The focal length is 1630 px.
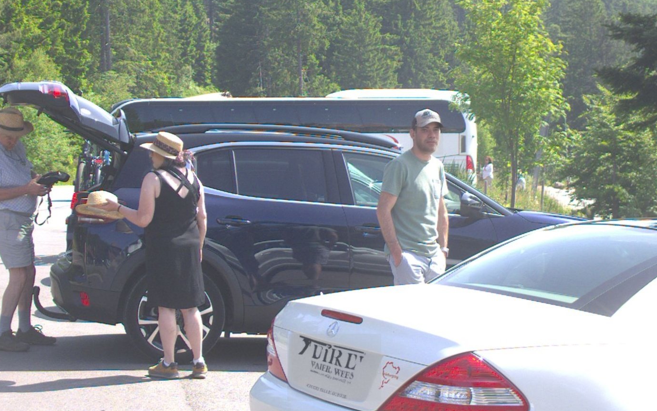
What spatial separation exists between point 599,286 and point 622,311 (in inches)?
6.1

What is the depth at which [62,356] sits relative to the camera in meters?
11.7

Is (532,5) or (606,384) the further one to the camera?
(532,5)

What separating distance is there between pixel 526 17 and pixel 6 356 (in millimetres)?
16554

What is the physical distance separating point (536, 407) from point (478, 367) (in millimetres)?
240

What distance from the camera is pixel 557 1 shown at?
27.1 metres

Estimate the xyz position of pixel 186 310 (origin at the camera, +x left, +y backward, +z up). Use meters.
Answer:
(0.91, -10.53, -0.67)

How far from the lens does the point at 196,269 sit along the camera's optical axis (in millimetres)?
10531

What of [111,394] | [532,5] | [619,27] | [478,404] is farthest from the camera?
[532,5]

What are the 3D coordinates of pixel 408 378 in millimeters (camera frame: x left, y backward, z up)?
(-269, -5537, -579)

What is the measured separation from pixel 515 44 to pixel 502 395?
2190cm

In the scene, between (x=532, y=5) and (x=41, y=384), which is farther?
(x=532, y=5)

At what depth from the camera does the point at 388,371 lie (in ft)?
18.7

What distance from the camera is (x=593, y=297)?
18.2 ft

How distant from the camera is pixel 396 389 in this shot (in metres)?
5.66

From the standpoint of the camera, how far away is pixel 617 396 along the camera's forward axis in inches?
217

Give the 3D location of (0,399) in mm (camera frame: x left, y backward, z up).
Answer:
(1986, -9852, -1166)

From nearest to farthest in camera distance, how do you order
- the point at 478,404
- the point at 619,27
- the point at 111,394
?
the point at 478,404 → the point at 111,394 → the point at 619,27

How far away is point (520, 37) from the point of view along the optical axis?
26772 millimetres

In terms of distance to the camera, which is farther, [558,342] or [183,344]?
[183,344]

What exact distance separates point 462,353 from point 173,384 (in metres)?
5.27

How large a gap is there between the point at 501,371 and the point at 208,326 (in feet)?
17.6

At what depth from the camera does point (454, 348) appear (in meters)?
5.47
